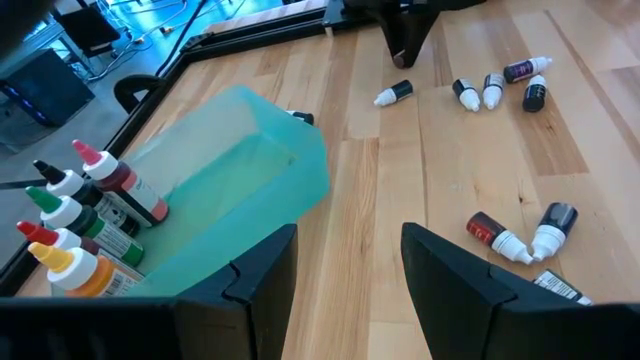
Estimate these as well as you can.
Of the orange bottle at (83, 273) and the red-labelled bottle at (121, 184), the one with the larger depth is the red-labelled bottle.
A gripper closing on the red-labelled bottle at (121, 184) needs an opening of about 3 cm.
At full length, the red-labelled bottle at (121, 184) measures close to 12 cm.
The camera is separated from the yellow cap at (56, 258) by 22 cm.
